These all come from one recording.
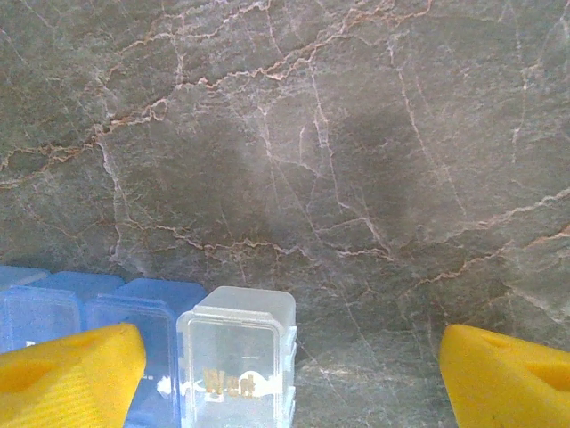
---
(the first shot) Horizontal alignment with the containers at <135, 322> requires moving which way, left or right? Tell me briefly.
left
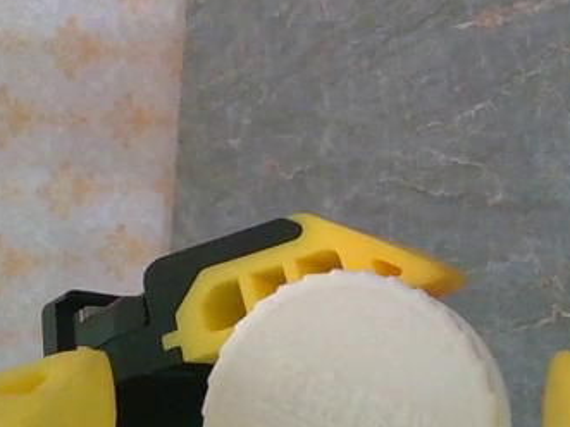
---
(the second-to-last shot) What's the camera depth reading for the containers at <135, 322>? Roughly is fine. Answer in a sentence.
I'd say 0.10 metres.
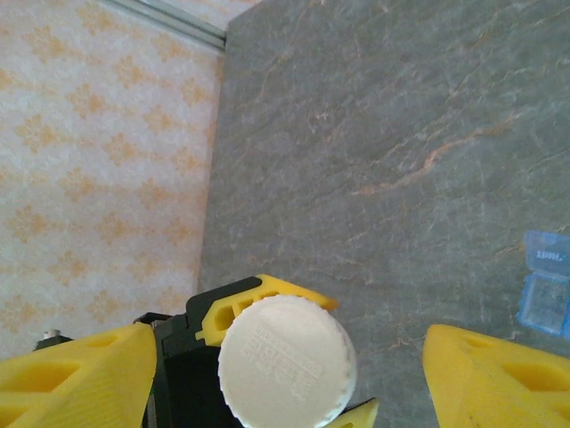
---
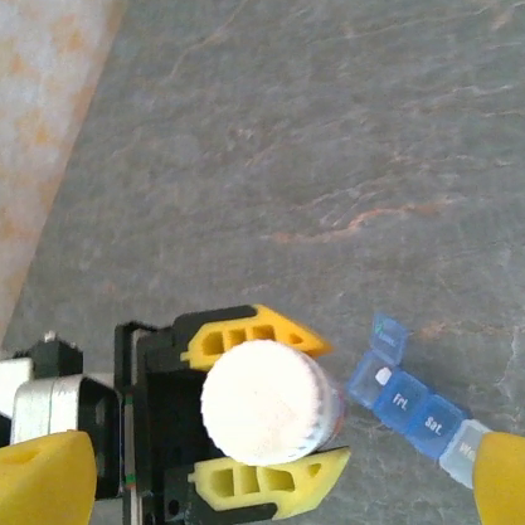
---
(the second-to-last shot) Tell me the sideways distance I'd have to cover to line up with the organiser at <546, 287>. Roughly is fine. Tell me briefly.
Looks like 0.18 metres right.
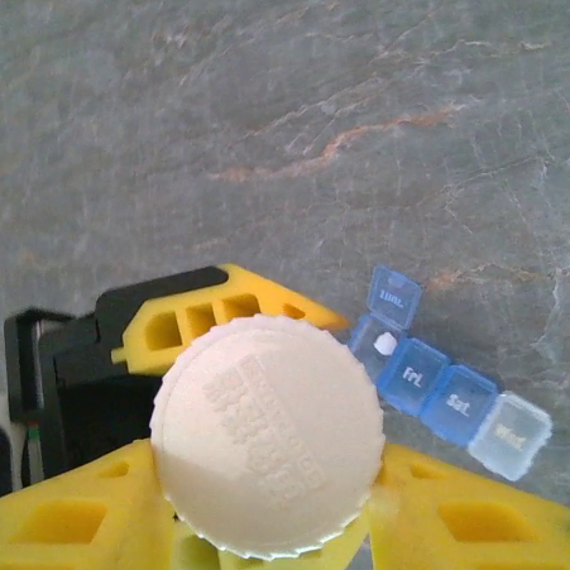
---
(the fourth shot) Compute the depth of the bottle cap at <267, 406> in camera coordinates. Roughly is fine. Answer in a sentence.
It's 0.16 metres away.
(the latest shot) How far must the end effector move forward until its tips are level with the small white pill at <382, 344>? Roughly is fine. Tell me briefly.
0.19 metres ahead.
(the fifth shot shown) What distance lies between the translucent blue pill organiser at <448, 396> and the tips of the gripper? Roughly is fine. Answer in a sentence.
I estimate 0.20 metres.
